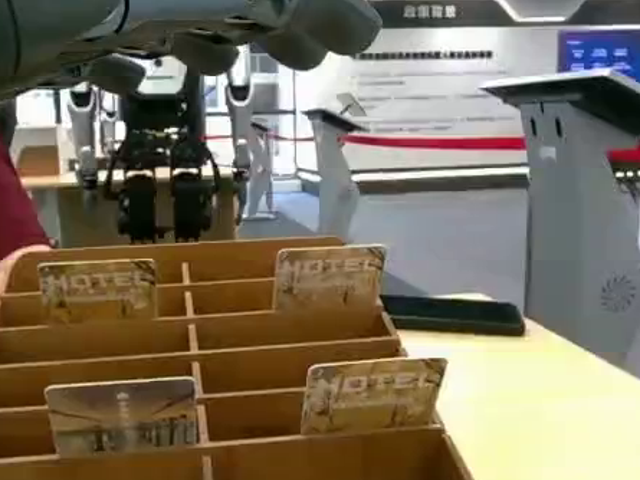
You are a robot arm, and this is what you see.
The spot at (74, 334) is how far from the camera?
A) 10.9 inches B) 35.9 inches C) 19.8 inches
A) 10.9 inches
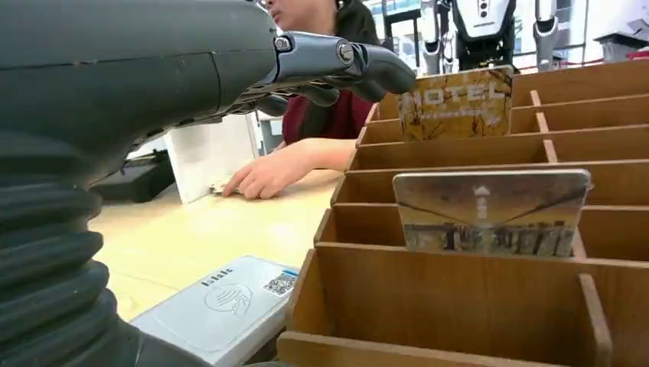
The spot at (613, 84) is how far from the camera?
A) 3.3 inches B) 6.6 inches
B) 6.6 inches
